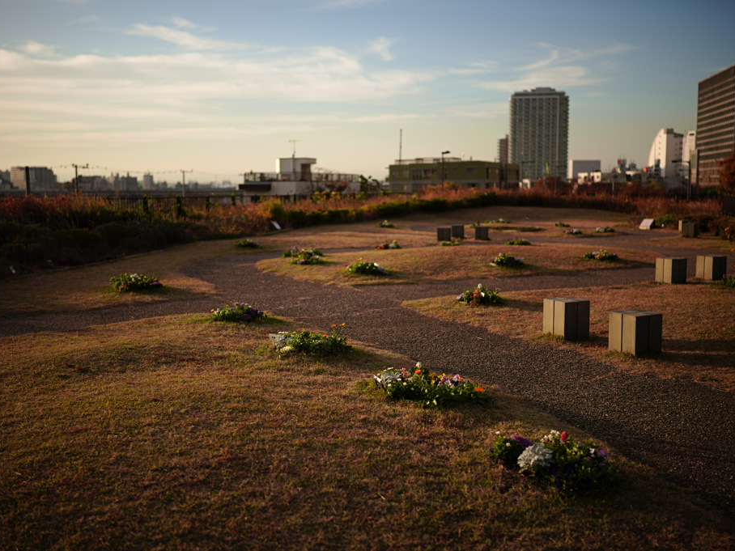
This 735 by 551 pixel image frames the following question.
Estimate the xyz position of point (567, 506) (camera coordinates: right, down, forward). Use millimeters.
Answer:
(1229, 1417, 3454)

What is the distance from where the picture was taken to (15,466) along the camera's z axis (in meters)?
3.67

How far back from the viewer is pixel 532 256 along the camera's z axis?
14770mm

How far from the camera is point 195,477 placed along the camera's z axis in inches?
142

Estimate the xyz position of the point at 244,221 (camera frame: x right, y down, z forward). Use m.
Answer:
(-5.12, -2.26, 23.15)

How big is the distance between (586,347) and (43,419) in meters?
5.96

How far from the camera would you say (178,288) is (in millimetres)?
11078

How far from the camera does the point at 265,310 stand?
938cm

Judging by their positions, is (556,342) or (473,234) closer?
(556,342)

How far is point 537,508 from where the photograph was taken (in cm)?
343

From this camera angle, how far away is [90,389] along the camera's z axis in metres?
5.06

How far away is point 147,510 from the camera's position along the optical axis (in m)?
3.29

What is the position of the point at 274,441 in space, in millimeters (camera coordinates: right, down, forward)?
(-691, 1235, 4133)

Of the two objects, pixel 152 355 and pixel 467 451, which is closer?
pixel 467 451

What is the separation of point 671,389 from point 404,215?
88.2 feet

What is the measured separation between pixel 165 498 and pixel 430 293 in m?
7.83

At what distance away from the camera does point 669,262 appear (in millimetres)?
11333

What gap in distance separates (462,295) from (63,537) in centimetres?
748

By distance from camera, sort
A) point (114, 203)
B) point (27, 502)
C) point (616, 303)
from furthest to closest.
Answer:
point (114, 203) > point (616, 303) > point (27, 502)

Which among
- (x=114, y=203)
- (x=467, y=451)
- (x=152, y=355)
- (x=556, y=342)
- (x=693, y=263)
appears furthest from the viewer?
(x=114, y=203)

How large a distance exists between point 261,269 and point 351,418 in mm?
9718

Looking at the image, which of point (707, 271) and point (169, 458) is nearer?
point (169, 458)

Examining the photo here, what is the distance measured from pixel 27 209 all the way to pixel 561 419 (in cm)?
1650
